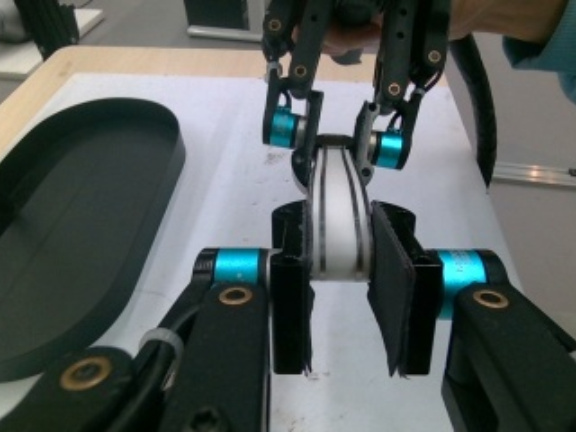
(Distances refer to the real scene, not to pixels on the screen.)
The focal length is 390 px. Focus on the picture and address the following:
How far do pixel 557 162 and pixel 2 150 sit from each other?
1.497 metres

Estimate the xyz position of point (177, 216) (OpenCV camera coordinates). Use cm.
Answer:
(-10.0, 0.1, 35.9)

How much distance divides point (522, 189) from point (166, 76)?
45.91 inches

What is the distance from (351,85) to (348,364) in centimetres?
36.2

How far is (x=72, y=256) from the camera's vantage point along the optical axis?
332mm

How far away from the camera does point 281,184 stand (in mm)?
384

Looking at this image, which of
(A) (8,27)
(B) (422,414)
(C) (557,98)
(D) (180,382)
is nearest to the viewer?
(D) (180,382)

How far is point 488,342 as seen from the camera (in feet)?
0.187

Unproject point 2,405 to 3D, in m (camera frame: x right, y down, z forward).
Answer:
(-0.183, 0.122, 0.256)

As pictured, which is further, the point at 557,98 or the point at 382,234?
the point at 557,98

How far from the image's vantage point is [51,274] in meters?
0.321

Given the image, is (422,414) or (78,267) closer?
(422,414)

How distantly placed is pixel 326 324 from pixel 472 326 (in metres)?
0.233

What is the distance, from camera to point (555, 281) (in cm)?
101.8

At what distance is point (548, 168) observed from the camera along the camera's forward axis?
4.165 feet

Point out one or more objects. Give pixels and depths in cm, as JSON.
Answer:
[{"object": "handle", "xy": [335, 224], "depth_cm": 8.9}, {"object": "tray", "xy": [36, 236], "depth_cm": 34.6}]

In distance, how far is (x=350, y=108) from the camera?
46.9cm

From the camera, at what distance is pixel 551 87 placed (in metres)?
1.588
